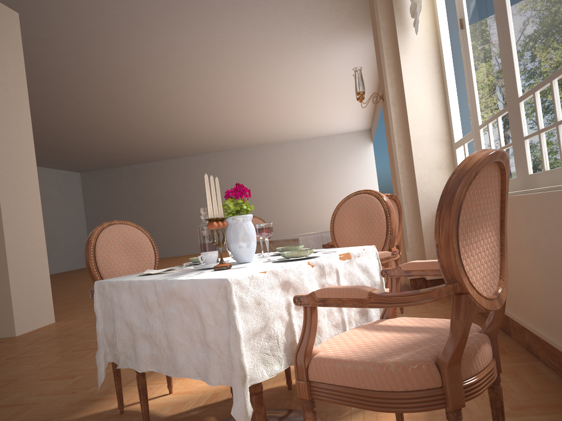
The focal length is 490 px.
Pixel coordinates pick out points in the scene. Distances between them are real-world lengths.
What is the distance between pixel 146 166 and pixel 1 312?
15.8 meters

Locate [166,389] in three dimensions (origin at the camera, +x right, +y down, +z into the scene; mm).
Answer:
(-617, 930, 2612)

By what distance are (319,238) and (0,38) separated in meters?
4.20

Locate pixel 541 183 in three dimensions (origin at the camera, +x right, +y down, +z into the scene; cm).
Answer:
(130, -16, 242)

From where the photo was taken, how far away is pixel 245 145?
19.0 metres

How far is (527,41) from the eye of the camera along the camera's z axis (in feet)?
7.89

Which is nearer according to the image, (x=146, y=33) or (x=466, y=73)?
(x=466, y=73)

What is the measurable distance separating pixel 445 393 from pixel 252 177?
18501mm

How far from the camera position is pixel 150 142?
16.1 metres

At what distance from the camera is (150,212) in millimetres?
20179

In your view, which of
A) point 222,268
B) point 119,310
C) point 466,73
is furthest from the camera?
point 466,73

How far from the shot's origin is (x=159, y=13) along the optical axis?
6.94 metres

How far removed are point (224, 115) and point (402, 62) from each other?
965cm

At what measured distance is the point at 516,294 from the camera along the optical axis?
256cm

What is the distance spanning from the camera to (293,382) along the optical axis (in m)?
2.46

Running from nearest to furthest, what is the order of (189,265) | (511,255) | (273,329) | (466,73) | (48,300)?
1. (273,329)
2. (189,265)
3. (511,255)
4. (466,73)
5. (48,300)

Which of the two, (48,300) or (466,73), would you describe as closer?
(466,73)

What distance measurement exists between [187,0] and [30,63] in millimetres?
3325

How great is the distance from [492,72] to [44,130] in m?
12.3

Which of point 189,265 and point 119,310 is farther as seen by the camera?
point 189,265

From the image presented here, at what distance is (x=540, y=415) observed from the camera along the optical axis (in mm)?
1764

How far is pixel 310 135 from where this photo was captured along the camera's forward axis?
18.6m

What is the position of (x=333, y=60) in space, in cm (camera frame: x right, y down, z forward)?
(109, -321, 1001)
